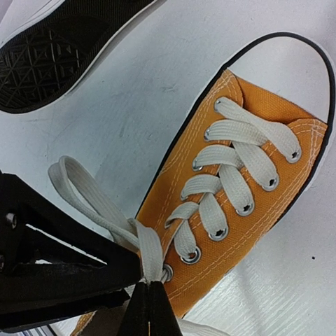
Input: The orange shoe @ (246, 174) — depth in m? Just the number.
Output: 0.103
Input: What two moves in the plane normal to the approach direction would put the TCP in line with the orange shoe @ (246, 174) in m?
Output: right by 0.041 and up by 0.039
